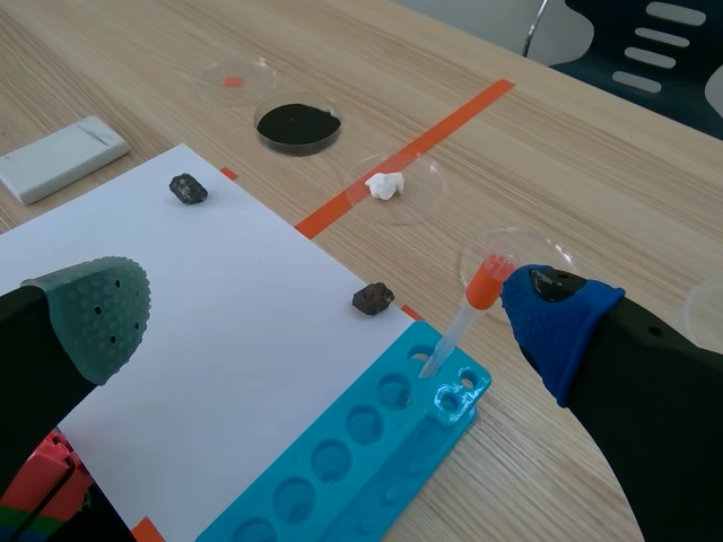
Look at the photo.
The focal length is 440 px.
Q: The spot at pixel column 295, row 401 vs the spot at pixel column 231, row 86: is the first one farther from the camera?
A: nope
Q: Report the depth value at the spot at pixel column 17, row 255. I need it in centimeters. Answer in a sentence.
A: It's roughly 34.4 cm from the lens.
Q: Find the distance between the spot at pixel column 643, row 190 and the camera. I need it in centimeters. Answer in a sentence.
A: It's about 41.1 cm away.
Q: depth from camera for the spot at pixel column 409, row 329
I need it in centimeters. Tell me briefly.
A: Depth: 23.6 cm.
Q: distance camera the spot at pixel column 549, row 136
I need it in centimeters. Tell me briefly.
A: 45.5 cm, roughly.
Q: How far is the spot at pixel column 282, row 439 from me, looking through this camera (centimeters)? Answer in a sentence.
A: It's roughly 27.1 cm from the lens.
